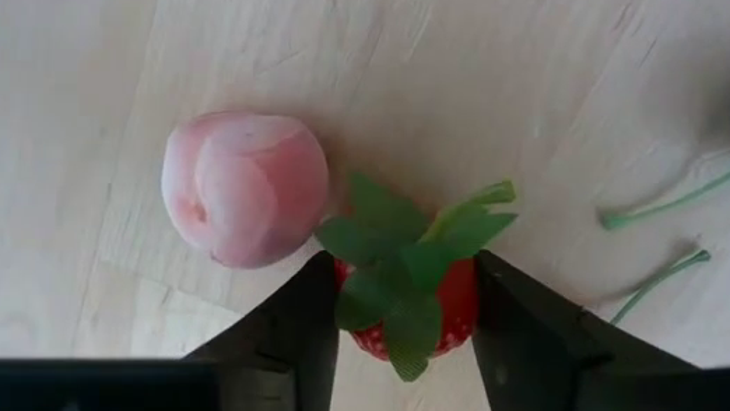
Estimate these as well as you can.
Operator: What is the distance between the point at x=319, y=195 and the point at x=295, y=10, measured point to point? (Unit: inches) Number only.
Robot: 1.6
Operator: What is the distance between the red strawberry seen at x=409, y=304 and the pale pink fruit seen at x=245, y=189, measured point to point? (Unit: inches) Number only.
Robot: 1.5
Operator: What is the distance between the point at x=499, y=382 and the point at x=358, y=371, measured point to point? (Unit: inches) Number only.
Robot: 2.3
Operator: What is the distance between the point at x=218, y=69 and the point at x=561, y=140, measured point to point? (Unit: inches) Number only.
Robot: 3.1
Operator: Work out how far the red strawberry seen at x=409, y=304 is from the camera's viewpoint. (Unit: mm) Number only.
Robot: 92
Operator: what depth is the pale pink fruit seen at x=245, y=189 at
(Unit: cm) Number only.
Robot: 8.2
